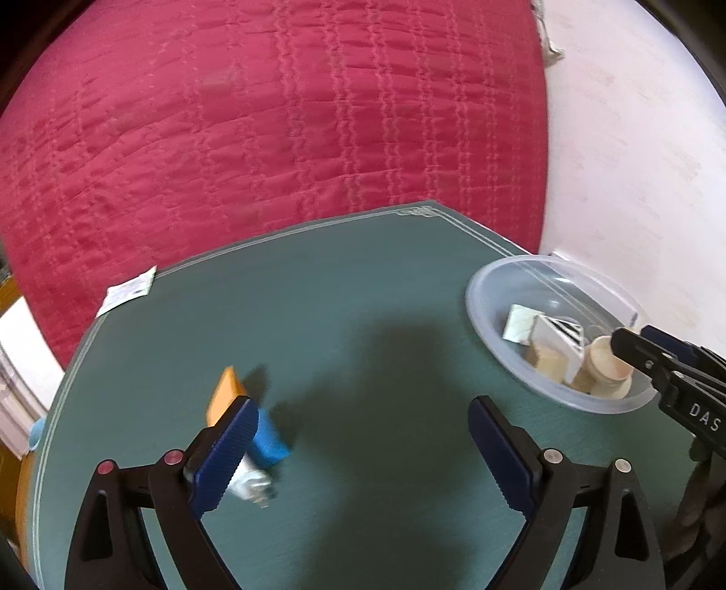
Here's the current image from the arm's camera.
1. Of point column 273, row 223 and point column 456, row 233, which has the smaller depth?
Point column 456, row 233
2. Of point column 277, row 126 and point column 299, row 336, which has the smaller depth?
Point column 299, row 336
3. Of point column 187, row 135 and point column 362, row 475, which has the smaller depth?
Point column 362, row 475
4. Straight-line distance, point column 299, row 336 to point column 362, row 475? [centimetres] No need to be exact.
15 centimetres
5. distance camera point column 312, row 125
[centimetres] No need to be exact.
46 centimetres
